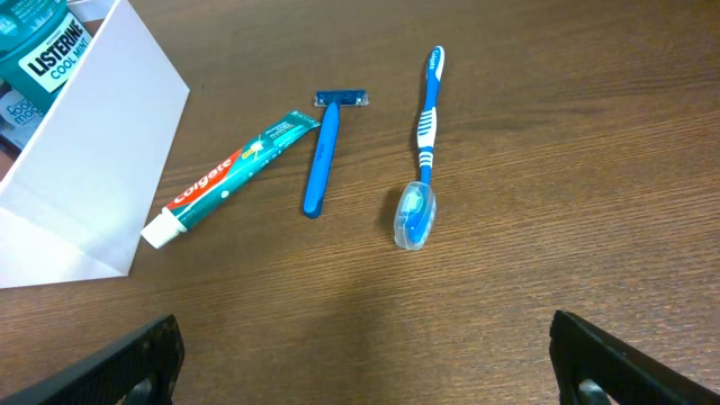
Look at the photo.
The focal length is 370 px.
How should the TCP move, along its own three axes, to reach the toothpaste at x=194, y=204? 4.3 inches left; 1.2 inches down; 5.8 inches forward
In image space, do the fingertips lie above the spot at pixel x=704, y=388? yes
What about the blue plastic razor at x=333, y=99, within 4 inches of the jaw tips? no
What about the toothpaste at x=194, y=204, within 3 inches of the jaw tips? no
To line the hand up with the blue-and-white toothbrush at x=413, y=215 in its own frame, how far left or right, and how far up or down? 1.2 inches right; 0.9 inches down
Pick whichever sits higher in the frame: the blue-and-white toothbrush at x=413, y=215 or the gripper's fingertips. the blue-and-white toothbrush at x=413, y=215
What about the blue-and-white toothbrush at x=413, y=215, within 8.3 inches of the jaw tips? yes
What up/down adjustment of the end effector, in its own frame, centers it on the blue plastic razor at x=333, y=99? 0.9 inches up
